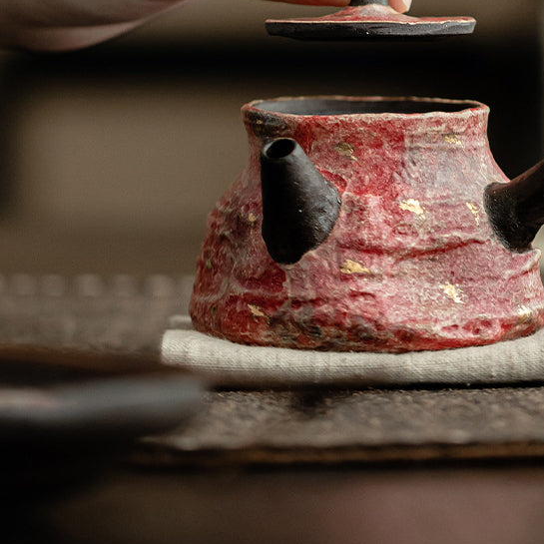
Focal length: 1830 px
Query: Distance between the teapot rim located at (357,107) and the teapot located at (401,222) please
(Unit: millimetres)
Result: Around 59 millimetres, point to point.
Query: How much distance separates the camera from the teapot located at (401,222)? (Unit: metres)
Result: Looks like 0.460 metres.
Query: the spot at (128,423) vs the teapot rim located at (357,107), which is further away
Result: The teapot rim located at (357,107) sits farther back.
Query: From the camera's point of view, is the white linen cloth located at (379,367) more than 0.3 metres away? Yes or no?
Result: Yes
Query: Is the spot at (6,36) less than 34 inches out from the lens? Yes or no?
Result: Yes
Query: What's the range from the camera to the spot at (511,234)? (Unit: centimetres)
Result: Around 47.0 centimetres.
